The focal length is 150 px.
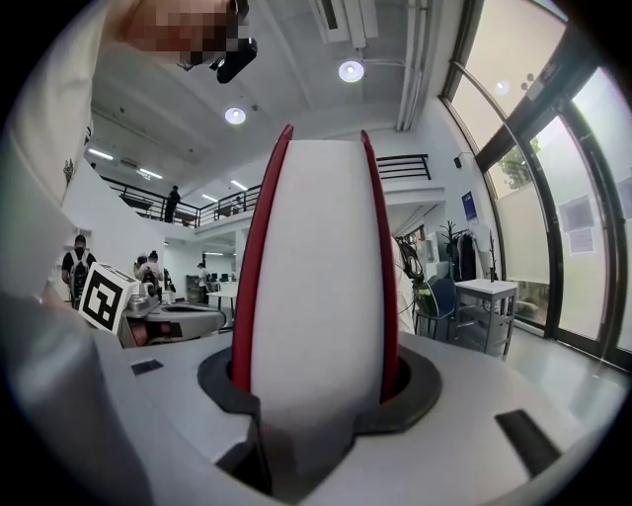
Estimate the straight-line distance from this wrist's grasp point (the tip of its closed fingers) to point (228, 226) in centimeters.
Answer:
503.8

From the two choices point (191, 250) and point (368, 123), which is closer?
point (368, 123)

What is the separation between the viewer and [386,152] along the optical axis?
10.885 feet

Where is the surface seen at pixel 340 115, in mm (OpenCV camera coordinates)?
(669, -4064, 3523)

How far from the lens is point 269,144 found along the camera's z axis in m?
4.29

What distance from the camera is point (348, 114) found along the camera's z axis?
11.378 feet

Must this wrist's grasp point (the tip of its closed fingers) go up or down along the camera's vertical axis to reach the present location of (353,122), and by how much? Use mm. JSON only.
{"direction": "up", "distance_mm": 3827}

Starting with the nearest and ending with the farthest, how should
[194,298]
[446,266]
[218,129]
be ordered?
1. [446,266]
2. [218,129]
3. [194,298]

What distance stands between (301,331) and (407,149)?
4.76 metres

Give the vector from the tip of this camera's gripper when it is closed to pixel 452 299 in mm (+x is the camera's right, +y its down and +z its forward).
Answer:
(1803, 608, 1414)

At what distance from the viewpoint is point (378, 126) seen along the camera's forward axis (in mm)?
3343

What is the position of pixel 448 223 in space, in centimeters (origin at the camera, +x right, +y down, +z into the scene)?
(240.0, -48.7, 218.3)

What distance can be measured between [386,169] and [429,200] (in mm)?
1286

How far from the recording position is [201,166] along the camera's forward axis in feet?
16.58

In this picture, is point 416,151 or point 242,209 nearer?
point 416,151

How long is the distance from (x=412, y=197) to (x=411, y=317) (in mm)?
2791

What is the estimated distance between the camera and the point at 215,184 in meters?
6.35

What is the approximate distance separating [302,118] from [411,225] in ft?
17.47

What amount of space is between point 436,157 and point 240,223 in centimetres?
543.0

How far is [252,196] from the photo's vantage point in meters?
4.43

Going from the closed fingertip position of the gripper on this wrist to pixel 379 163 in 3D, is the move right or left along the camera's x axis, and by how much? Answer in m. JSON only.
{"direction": "right", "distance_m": 1.584}

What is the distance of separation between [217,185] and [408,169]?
8.23 metres

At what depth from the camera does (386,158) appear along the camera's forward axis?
3240 mm

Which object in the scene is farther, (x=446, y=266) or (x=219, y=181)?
(x=219, y=181)

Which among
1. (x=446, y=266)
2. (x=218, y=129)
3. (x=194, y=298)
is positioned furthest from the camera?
(x=194, y=298)

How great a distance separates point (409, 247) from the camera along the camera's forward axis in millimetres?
1244

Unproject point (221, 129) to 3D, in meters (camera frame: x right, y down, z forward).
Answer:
(-3.376, -4.230, 3.807)
